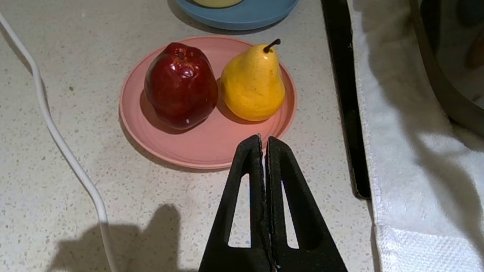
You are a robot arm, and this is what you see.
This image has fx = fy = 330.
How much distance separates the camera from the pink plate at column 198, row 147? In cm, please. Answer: 36.1 cm
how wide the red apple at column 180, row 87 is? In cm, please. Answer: 7.0 cm
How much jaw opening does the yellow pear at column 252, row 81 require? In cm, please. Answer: 6.3 cm
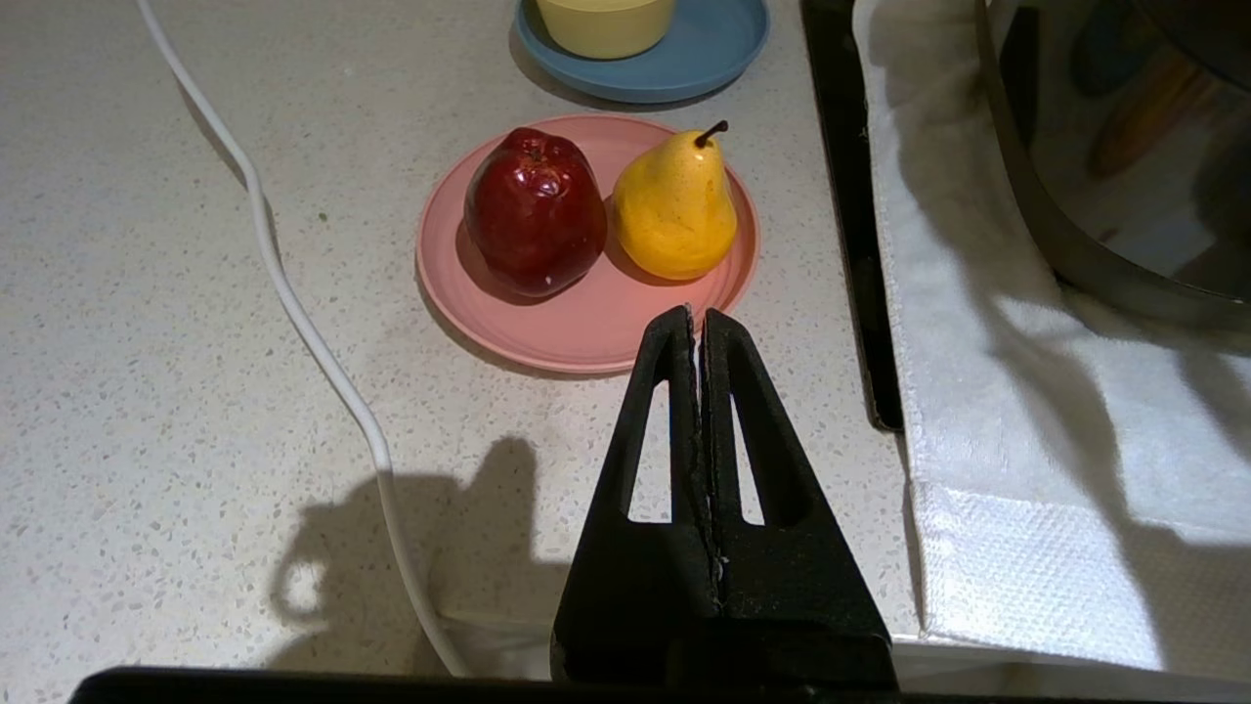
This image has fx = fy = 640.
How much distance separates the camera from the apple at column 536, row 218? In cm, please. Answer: 31.6 cm
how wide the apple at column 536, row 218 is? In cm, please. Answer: 7.1 cm
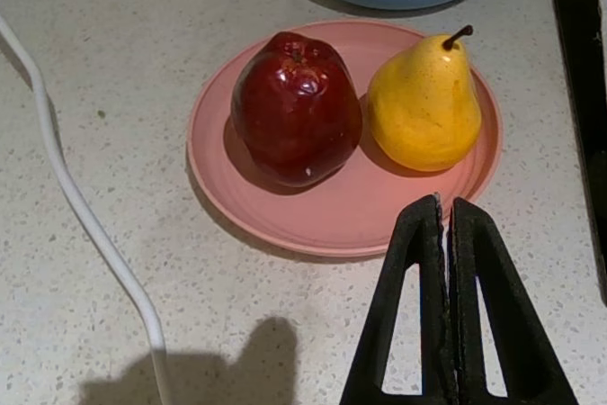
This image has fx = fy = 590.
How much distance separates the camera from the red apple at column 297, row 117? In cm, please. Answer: 31.8 cm
